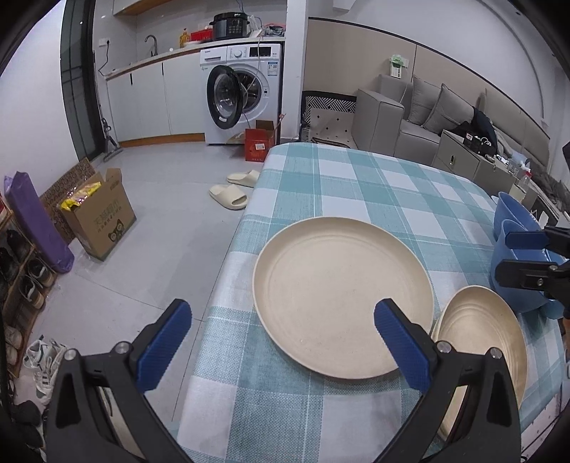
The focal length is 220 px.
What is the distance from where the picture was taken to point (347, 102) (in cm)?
173.5

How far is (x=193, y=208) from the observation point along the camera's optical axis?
3.444 ft

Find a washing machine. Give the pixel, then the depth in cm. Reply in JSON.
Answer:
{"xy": [242, 96], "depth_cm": 111.9}

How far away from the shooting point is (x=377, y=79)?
151.6cm

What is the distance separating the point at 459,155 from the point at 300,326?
4.066 ft

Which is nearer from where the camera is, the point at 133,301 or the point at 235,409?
the point at 235,409

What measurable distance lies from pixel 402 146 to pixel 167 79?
6.393 ft

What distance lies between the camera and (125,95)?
1.378 metres

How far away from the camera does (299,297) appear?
217mm

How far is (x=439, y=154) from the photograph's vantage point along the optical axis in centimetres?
101.9

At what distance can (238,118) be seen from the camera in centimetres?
123.1

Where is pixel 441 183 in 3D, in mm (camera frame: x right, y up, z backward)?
(419, 139, -454)

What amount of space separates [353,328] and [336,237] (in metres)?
0.119

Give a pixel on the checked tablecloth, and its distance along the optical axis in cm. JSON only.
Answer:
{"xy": [356, 185], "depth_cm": 39.6}

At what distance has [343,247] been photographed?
264 millimetres

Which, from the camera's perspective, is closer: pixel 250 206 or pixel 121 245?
pixel 250 206

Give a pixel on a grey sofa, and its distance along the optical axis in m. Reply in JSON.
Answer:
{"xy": [410, 110], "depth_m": 1.503}

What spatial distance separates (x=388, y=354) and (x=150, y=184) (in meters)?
1.513

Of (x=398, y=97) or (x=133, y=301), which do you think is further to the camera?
(x=398, y=97)

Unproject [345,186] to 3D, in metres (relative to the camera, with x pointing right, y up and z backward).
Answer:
(0.115, 0.093, -0.389)
